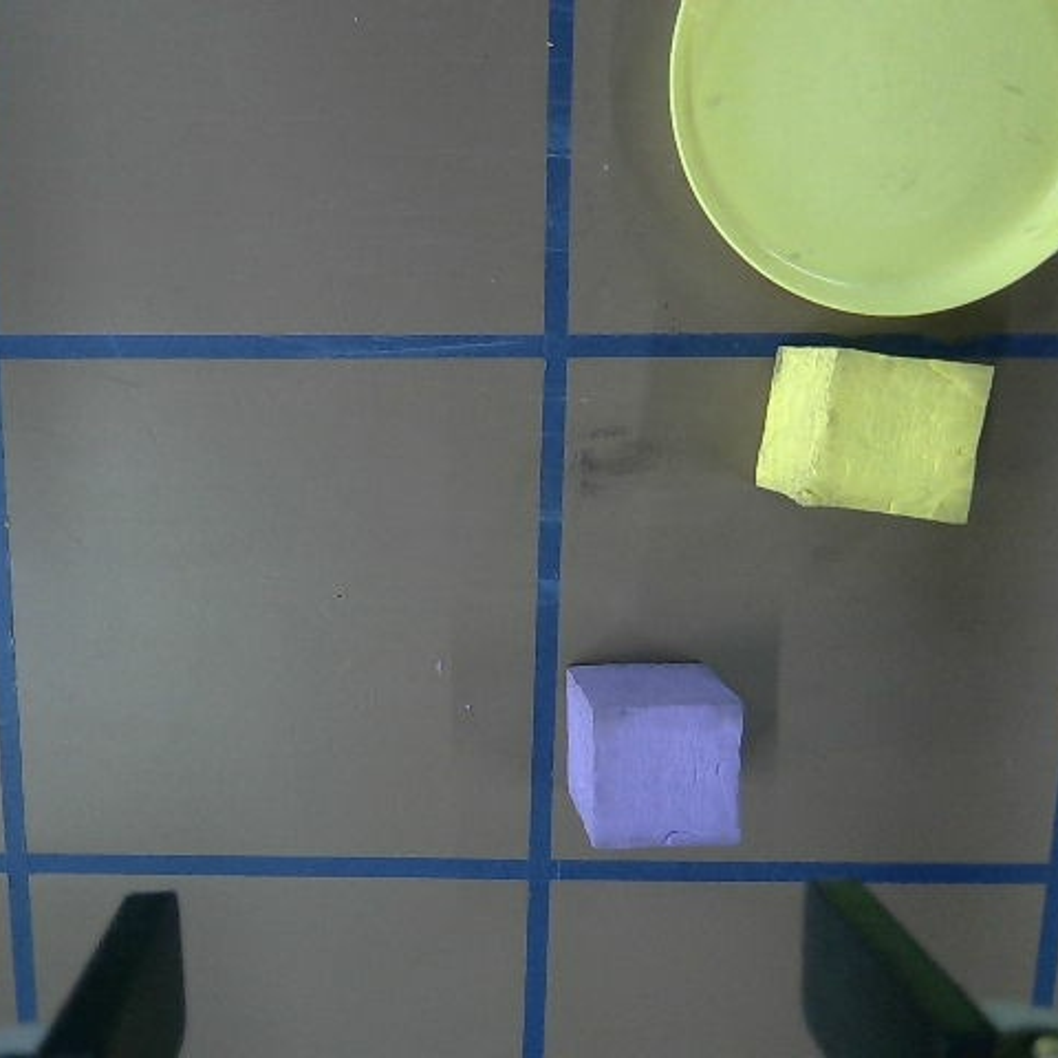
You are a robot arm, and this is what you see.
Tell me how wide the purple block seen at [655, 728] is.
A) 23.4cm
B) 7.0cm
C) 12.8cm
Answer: B)
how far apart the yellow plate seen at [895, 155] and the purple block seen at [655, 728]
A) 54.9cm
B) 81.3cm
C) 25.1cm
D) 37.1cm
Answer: C)
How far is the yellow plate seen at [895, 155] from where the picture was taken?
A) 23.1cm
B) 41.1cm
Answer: B)
